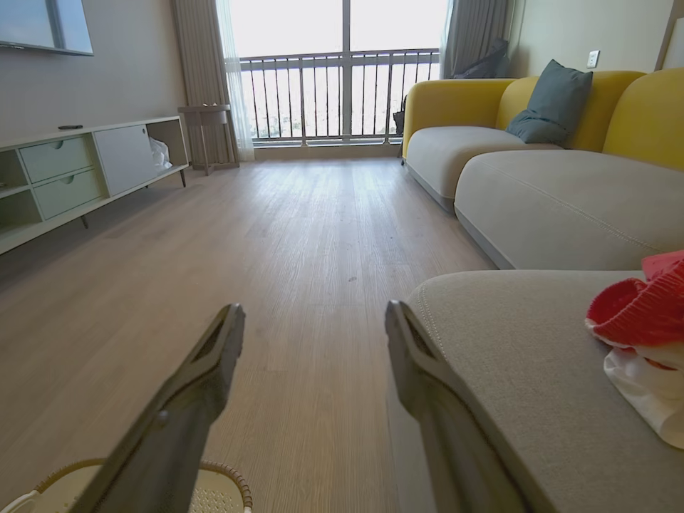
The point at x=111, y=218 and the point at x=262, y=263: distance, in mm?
That's roughly 1165 mm.

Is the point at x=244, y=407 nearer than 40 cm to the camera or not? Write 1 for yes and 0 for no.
0

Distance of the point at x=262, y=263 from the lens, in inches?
About 53.1 in from the camera.

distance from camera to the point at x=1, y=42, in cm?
That's 137.2 cm.

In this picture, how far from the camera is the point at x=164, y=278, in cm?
Its depth is about 124.2 cm.

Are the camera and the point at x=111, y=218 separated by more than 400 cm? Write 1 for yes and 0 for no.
0

